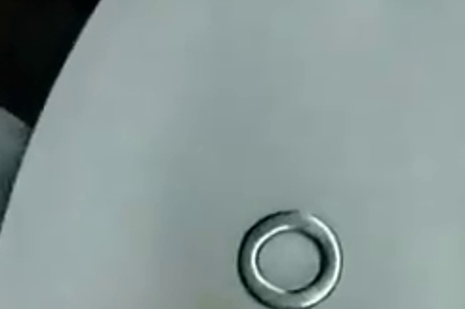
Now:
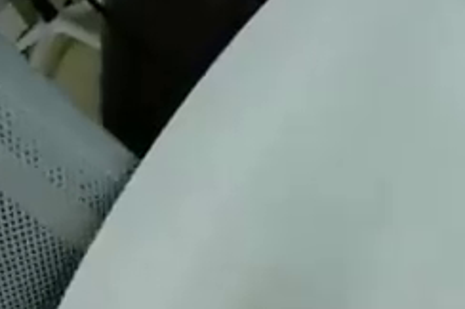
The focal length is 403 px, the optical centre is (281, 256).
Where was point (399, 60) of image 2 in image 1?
out of view
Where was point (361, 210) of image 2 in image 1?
[267, 86]
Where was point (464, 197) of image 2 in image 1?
[366, 46]
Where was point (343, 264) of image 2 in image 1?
[269, 136]
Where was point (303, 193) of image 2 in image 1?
[203, 92]
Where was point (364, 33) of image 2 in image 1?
out of view
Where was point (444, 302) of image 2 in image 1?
[392, 137]
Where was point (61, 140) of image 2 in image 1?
out of view
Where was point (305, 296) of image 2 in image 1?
[241, 181]
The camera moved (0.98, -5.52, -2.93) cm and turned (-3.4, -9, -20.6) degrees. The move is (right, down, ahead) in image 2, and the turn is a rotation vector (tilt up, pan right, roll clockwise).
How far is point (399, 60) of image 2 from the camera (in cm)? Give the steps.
In image 1: out of view, so can't triangulate
Depth ≈ 20.6 cm
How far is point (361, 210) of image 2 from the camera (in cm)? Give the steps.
In image 1: (267, 86)
Lens distortion: too large to triangulate
Depth ≈ 18.7 cm
